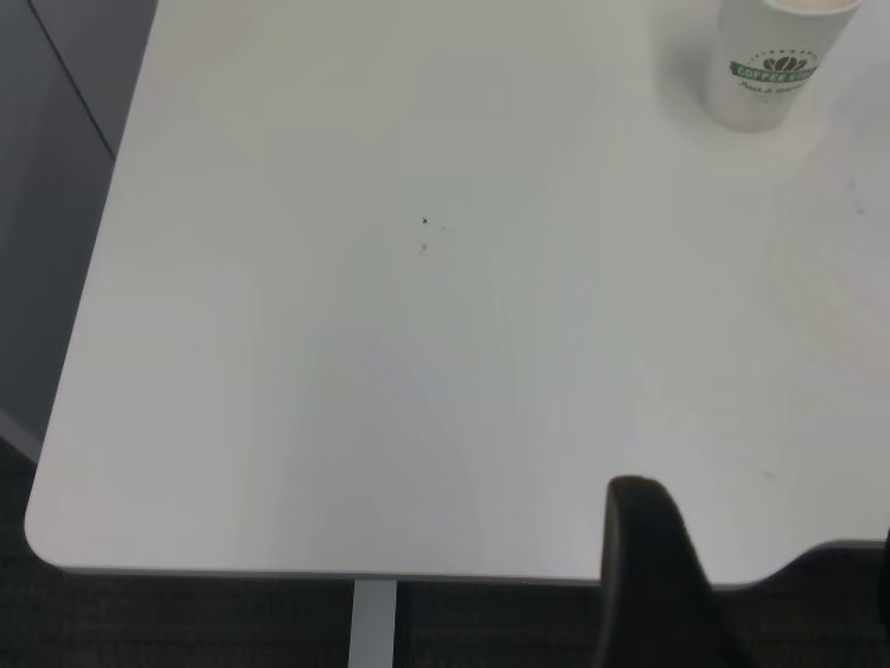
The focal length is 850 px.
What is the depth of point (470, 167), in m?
0.59
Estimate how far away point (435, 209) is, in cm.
57.5
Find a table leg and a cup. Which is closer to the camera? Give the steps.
Table leg: pixel (371, 636), depth ≈ 117.2 cm
Cup: pixel (773, 42), depth ≈ 51.9 cm
Compare the depths: 51.9 < 117.2
Answer: cup
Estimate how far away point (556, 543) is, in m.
0.47
